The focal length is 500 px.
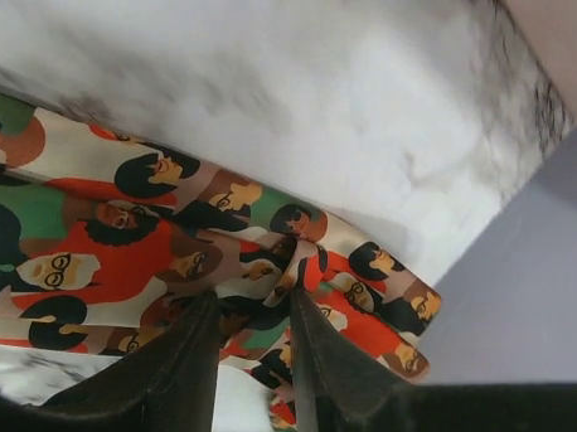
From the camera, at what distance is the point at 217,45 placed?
108 mm

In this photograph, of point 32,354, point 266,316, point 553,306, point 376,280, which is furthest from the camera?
point 553,306

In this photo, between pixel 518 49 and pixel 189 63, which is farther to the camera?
pixel 518 49

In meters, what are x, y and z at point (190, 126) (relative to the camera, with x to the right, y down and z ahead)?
(-0.023, -0.021, 0.116)

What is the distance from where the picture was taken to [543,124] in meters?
0.193

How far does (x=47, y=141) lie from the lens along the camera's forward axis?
3.82 inches

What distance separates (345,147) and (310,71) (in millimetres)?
30

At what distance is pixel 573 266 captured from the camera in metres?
0.207

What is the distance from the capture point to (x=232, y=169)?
13.0 centimetres

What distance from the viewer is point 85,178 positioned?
0.346 feet

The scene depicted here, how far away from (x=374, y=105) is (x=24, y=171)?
0.302 ft

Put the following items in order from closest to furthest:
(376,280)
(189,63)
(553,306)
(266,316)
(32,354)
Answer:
(189,63) < (32,354) < (266,316) < (376,280) < (553,306)

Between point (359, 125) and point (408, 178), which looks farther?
point (408, 178)

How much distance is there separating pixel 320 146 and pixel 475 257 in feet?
0.411

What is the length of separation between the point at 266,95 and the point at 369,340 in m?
0.104

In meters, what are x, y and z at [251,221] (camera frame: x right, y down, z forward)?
(-0.010, 0.001, 0.137)

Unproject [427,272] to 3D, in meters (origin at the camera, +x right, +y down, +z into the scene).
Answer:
(0.061, 0.025, 0.217)

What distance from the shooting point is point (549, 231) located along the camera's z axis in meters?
0.217

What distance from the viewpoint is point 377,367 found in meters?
0.086

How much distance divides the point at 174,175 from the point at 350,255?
0.075 meters

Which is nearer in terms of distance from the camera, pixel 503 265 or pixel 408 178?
pixel 408 178

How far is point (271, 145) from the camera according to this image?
0.132 m

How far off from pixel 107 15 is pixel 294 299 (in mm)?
79
